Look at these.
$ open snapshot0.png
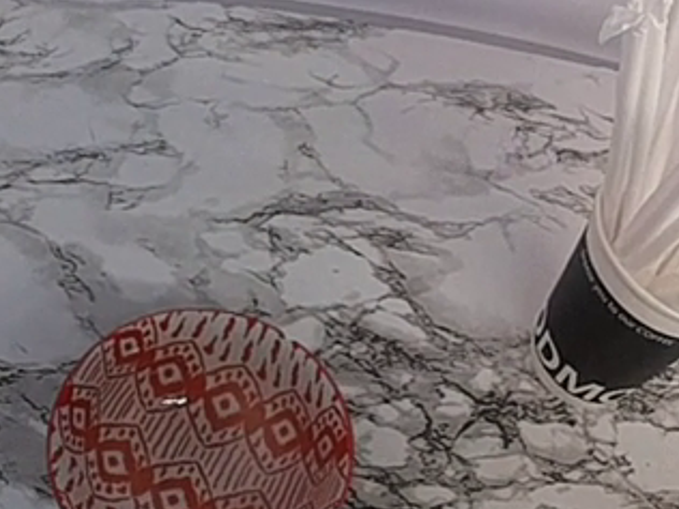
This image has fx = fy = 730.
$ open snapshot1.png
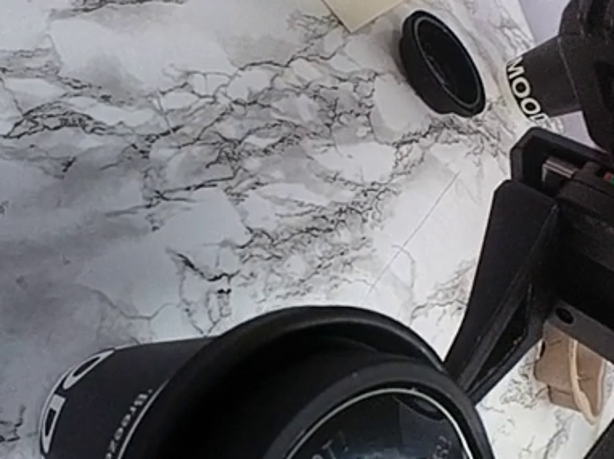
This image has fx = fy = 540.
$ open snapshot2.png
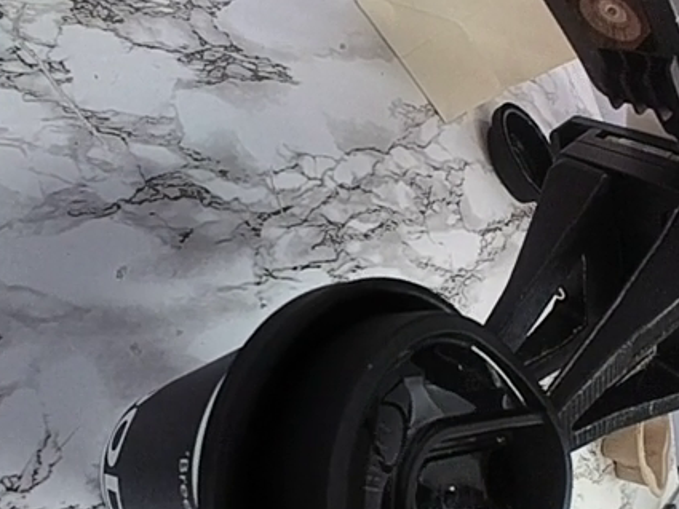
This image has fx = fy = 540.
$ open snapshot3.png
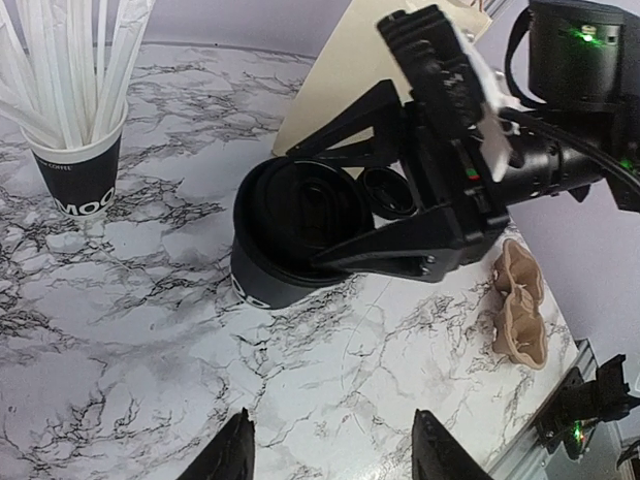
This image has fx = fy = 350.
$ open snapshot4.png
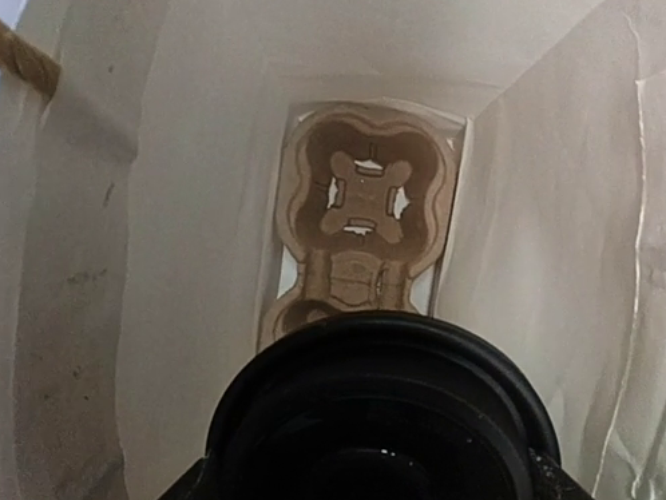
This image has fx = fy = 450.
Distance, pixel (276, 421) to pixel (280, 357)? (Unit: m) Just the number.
0.015
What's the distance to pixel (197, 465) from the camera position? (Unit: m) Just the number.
0.088
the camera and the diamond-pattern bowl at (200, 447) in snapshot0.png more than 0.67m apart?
no
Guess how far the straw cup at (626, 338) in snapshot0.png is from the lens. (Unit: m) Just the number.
0.305
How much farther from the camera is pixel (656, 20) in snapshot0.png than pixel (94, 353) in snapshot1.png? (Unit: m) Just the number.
0.046
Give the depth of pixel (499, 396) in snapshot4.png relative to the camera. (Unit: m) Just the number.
0.090
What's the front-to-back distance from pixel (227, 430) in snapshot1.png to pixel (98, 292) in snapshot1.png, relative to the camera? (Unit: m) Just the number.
0.100
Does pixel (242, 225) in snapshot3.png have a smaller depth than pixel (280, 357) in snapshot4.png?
no
